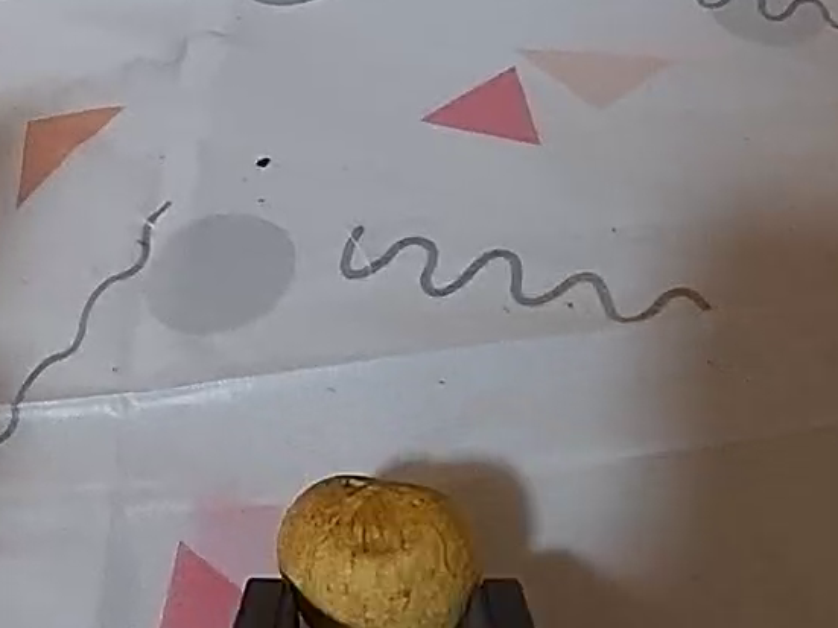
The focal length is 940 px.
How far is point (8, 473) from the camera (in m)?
0.16
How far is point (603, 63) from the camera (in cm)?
20.5
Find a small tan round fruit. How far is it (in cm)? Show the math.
Location: (382, 561)
Opposite edges: (276, 544), (480, 585)
Apparent size = √((480 - 276)² + (585 - 544)²) = 208 px
Physical size ≈ 2.7 cm
Distance = focal length · physical size / apparent size = 940 · 2.7 / 208 = 12.2 cm
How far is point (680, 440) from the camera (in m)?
0.14
